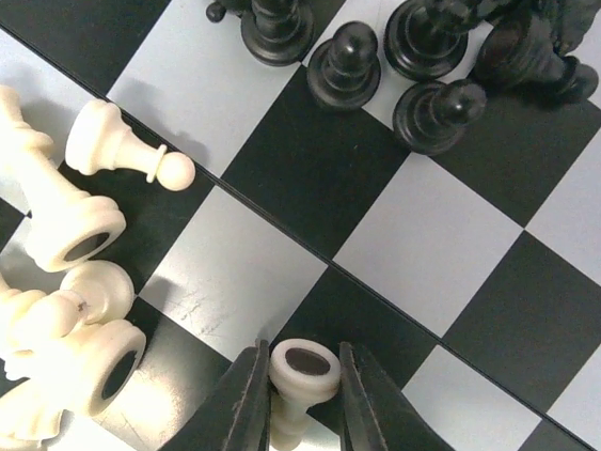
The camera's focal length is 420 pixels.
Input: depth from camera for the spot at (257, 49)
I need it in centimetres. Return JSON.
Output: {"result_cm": 8.7}
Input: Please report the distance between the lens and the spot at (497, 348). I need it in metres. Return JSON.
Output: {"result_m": 0.098}
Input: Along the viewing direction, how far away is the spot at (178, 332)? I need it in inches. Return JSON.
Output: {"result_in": 3.8}
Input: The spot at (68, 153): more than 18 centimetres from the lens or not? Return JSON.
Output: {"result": false}
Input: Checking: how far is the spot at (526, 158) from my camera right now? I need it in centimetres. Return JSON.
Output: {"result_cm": 9.5}
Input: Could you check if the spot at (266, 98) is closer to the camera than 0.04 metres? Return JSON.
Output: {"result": false}
